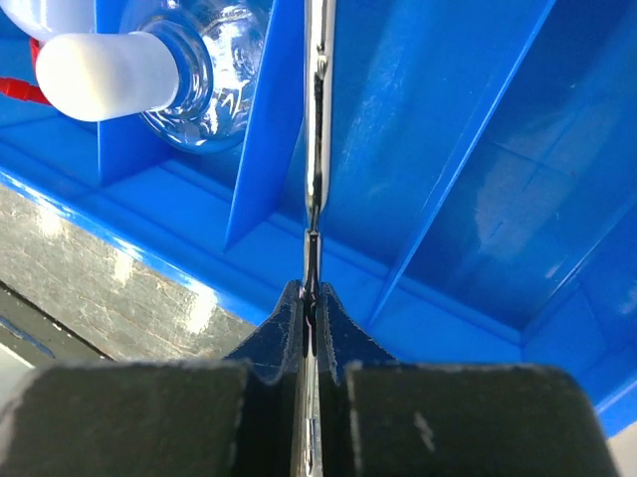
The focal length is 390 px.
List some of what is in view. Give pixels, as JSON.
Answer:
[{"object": "small clear flask", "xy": [188, 88]}]

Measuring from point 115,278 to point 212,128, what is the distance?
244 millimetres

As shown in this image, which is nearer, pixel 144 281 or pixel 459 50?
pixel 459 50

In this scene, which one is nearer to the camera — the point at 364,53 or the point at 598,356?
the point at 598,356

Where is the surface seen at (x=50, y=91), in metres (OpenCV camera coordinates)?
(-0.084, -0.047, 0.122)

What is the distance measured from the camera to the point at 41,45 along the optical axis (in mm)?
202

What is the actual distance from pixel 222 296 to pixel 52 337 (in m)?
0.390

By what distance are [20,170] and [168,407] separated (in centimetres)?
23.3

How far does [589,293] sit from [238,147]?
20.0 cm

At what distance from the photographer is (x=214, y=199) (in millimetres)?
236

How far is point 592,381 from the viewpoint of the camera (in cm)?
14.4

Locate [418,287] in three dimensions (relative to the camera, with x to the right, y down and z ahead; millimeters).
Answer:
(60, 29, 229)

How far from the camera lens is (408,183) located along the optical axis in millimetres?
209

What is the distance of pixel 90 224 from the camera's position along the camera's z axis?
194 millimetres

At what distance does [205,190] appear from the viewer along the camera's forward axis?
0.790 feet

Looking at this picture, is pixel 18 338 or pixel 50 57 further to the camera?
pixel 18 338

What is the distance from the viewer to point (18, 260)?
407 mm

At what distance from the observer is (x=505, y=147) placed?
185 millimetres
